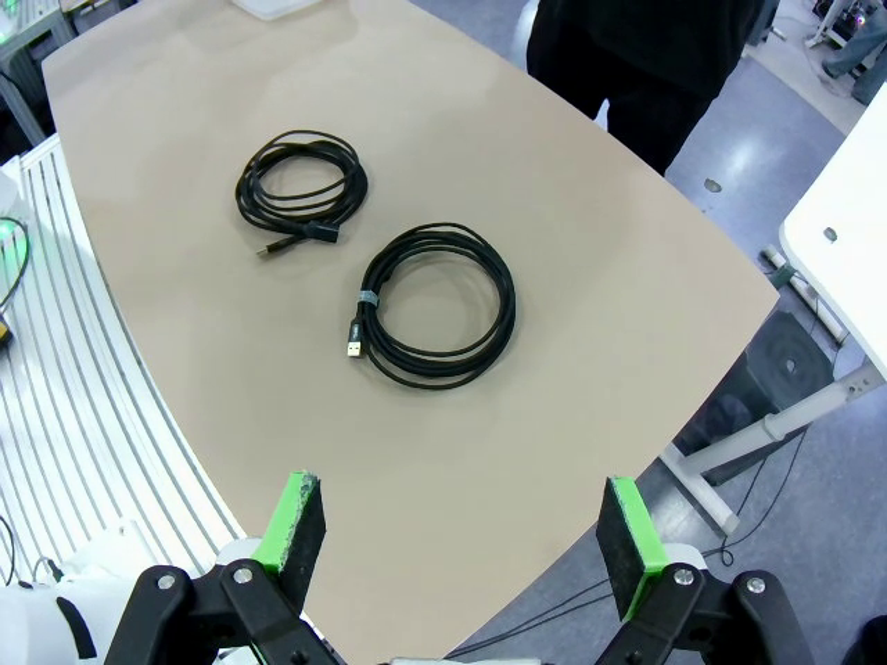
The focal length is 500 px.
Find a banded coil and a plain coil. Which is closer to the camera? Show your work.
Banded coil: pixel (499, 312), depth ~ 44.8 cm
Plain coil: pixel (348, 194), depth ~ 50.5 cm
Compare the depths: 44.8 < 50.5
Closer to the camera: banded coil
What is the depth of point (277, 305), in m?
0.46
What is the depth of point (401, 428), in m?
0.42
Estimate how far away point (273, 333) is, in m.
0.45
